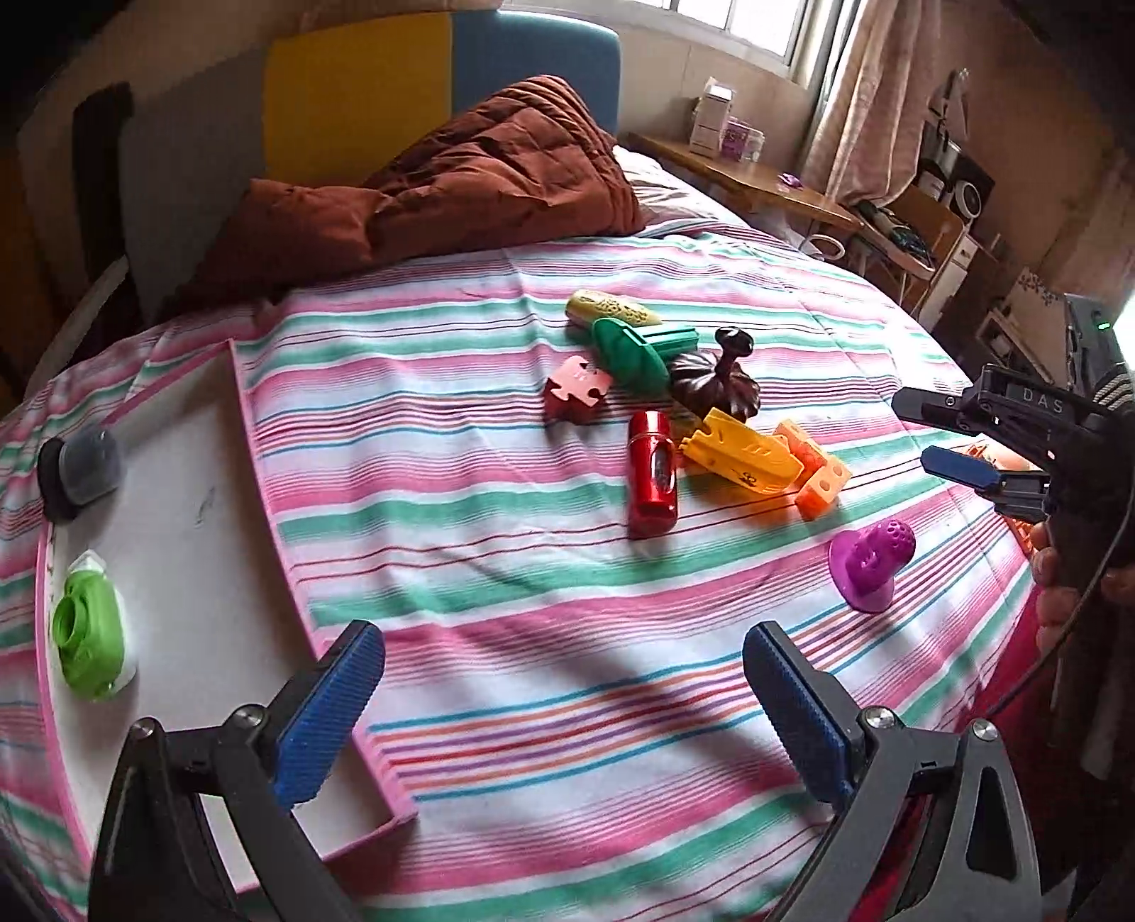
- Am I right that the red cylinder @ [653, 473] is wider than 1 centimeter? Yes or no?
- Yes
- Figure out whether the brown quilt @ [454, 189] or the red cylinder @ [653, 473] is nearer the camera.
- The red cylinder
- Checking: how far is the brown quilt @ [454, 189] from the white tray @ [206, 538]?
- Approx. 35 centimeters
